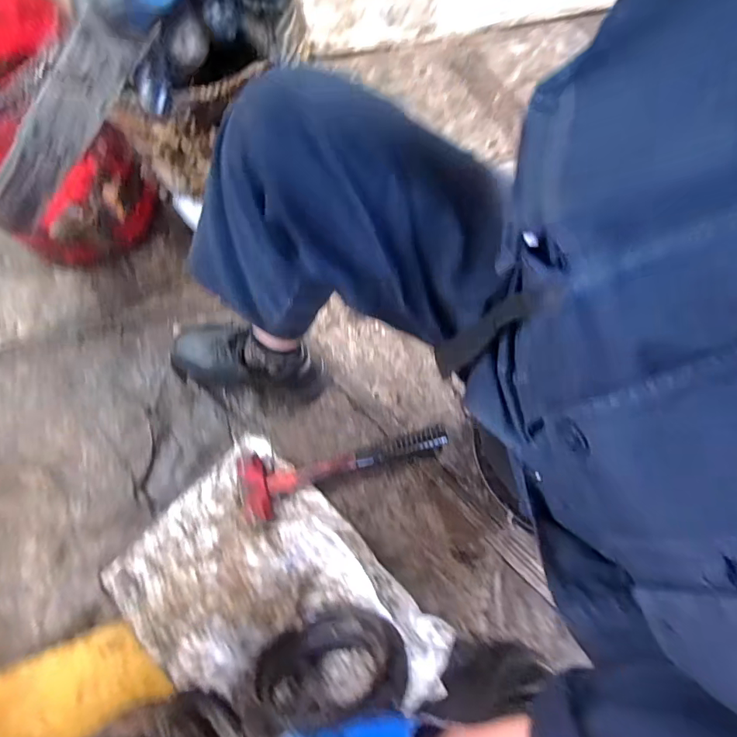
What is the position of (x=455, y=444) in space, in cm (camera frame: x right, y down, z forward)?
(13.4, 11.9, 72.9)

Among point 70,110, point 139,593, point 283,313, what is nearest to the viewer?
point 70,110

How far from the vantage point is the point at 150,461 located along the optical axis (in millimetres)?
723

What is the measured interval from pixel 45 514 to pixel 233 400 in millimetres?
339

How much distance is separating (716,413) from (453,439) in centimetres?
53.8

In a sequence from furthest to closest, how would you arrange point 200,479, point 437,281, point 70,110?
point 200,479 → point 437,281 → point 70,110

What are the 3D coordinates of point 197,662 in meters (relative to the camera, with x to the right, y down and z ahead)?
(-0.233, 0.399, 0.613)

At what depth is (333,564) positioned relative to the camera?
65.8cm

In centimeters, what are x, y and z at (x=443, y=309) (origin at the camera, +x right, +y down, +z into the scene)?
(6.7, -5.3, 42.3)

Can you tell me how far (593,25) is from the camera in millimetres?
1005

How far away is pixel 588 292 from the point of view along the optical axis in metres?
0.211

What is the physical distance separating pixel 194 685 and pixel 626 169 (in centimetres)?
74.2

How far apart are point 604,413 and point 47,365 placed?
34.21 inches

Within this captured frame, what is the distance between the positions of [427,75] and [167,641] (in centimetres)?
113.0

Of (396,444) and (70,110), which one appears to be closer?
(70,110)

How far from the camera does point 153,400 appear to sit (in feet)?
2.524

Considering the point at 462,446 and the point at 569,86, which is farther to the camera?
the point at 462,446

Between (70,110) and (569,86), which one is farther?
(70,110)

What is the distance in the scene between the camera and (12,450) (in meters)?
0.731

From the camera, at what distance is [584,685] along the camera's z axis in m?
0.297

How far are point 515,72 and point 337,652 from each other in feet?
3.627

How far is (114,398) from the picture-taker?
2.542ft

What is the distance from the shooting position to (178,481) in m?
0.712
